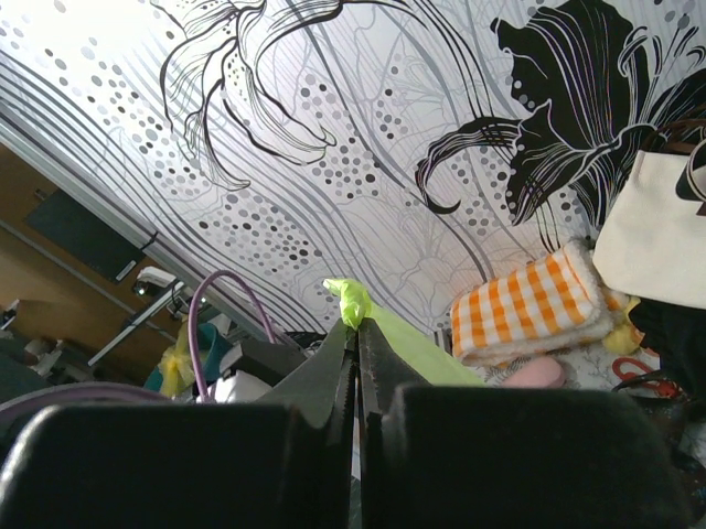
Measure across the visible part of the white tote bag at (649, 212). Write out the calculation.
Real span ≈ 21.0 cm
Opposite edges: (649, 152), (649, 298)
Span in the image = 298 − 152 = 146 px
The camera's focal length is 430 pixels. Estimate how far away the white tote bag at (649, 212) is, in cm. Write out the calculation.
Distance from the camera = focal length × real span / span in the image = 430 × 21.0 / 146 = 61.8 cm
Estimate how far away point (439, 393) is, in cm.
3.5
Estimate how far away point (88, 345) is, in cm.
338.7
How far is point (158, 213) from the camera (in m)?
0.74
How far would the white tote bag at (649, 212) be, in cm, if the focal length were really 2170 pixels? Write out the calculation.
Distance from the camera = focal length × real span / span in the image = 2170 × 21.0 / 146 = 312.1 cm
